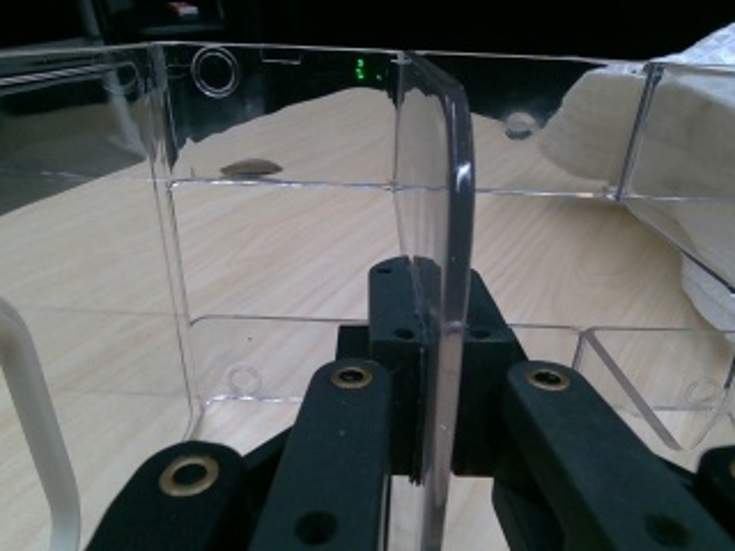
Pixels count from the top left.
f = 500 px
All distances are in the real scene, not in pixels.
**Question:** Distance of the spot at pixel (499, 244) relative to the spot at pixel (102, 453)? Answer in a sentence.
**Answer:** That's roughly 249 millimetres.

**Question:** Depth of the spot at pixel (102, 453) from the viewer? Tell me briefly.
**Answer:** Approximately 197 millimetres.

**Question:** between the spot at pixel (93, 28) and the spot at pixel (499, 244) which is further from camera
Answer in a sentence.
**Answer:** The spot at pixel (93, 28) is further away.

**Question:** Camera-to-spot at pixel (384, 398) range? Tell me briefly.
**Answer:** Roughly 69 millimetres from the viewpoint.

**Question:** Please verify whether the lens is less than 100 millimetres from the spot at pixel (506, 384).
**Answer:** yes

**Question:** Okay, the spot at pixel (524, 513) versus the spot at pixel (267, 242): which one's closer to the camera? Answer in a sentence.
**Answer:** The spot at pixel (524, 513) is nearer the lens.

**Question:** distance between the spot at pixel (524, 513) and the spot at pixel (506, 384)? Tell me briefly.
**Answer:** Roughly 18 millimetres.

